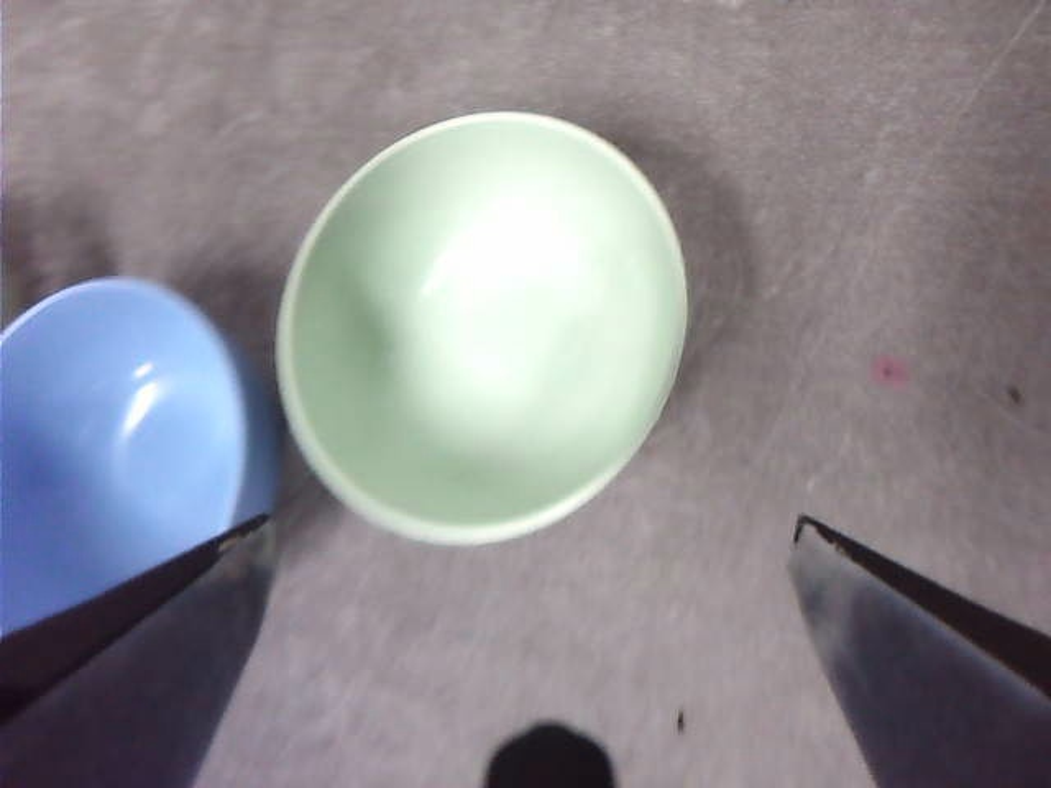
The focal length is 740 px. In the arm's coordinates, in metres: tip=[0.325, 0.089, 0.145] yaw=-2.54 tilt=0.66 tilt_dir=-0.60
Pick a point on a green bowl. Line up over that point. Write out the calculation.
Green bowl: pixel (485, 319)
Where the gripper would land: (638, 553)
Error right in the image ≈ -0.057 m
Error up in the image ≈ 0.090 m
Image right, in the arm's axes = (cos(yaw), sin(yaw)) = (cos(-2.54), sin(-2.54)) = (-0.824, -0.566)
Image up, in the arm's axes = (-sin(yaw), cos(yaw)) = (0.566, -0.824)
Move = error right × image right + error up × image up = -0.057 × (-0.824, -0.566) + 0.090 × (0.566, -0.824) = (0.098, -0.042) m
Target = tip + move = (0.325, 0.089) + (0.098, -0.042) = (0.423, 0.047) m
Distance to move = √(0.098² + (-0.042)²) = 0.107 m
Already lined up (within 0.02 m)? 0.107 ≥ 0.02, so no
